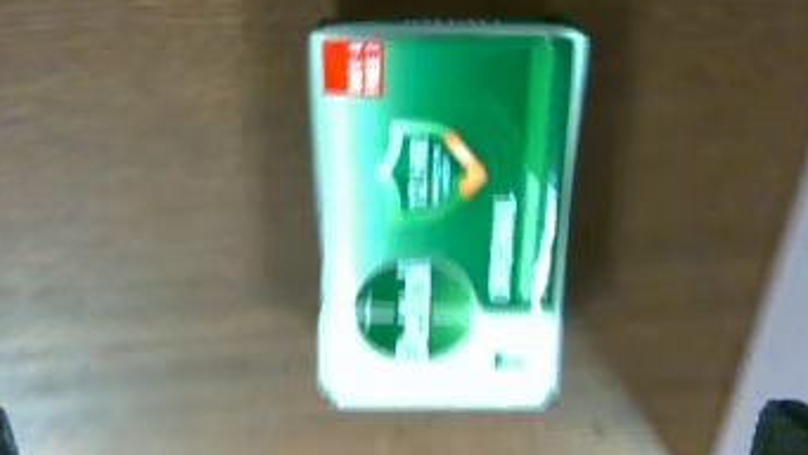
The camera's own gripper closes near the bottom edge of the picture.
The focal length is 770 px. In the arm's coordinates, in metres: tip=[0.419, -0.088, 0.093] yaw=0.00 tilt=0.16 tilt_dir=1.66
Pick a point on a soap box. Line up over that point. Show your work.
Soap box: at (441, 212)
Going straight down, the gripper lands at: (398, 232)
Gap right in the picture ≈ 0.009 m
Gap up in the picture ≈ 0.005 m
Picture right, in the arm's axes = (cos(yaw), sin(yaw)) = (cos(0.00), sin(0.00)) = (1.000, 0.000)
Picture up, in the arm's axes = (-sin(yaw), cos(yaw)) = (0.000, 1.000)
Move = gap right × picture right + gap up × picture up = 0.009 × (1.000, 0.000) + 0.005 × (0.000, 1.000) = (0.009, 0.005) m
New position = tip + move = (0.419, -0.088) + (0.009, 0.005) = (0.428, -0.083) m
Distance to move = √(0.009² + 0.005²) = 0.010 m
Lined up already (within 0.02 m)? 0.010 < 0.02, so yes
